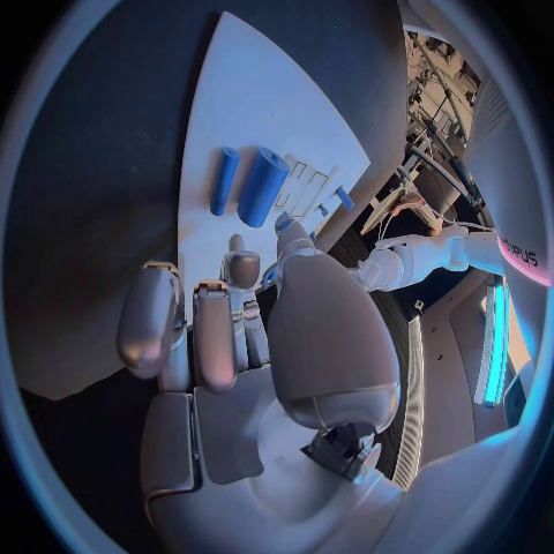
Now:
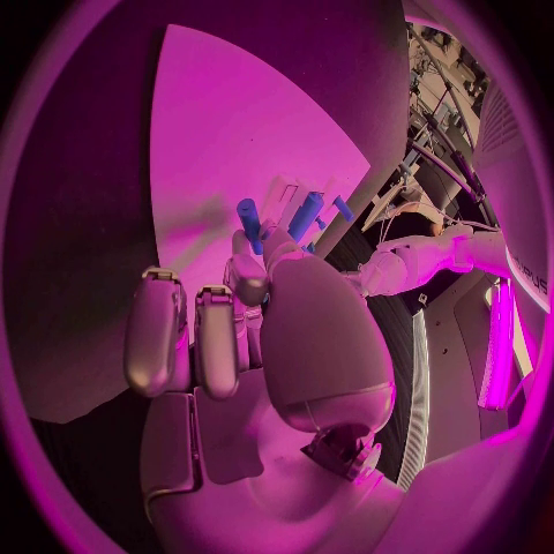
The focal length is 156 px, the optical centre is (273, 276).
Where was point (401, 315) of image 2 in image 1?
[397, 320]
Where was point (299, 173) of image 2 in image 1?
[308, 157]
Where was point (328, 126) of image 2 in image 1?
[334, 118]
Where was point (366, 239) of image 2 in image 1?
[364, 243]
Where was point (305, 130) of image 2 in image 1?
[315, 119]
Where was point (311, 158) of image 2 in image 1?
[319, 145]
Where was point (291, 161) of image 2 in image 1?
[303, 144]
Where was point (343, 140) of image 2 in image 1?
[346, 133]
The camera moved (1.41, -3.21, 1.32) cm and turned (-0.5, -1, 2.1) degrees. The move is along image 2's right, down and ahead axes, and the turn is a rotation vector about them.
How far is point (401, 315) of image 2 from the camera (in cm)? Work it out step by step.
Same point in image 1: (397, 320)
Lens distortion: too large to triangulate
Estimated depth: about 200.7 cm
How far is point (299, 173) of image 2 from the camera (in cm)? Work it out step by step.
Same point in image 1: (308, 157)
Lens distortion: too large to triangulate
Estimated depth: about 15.7 cm
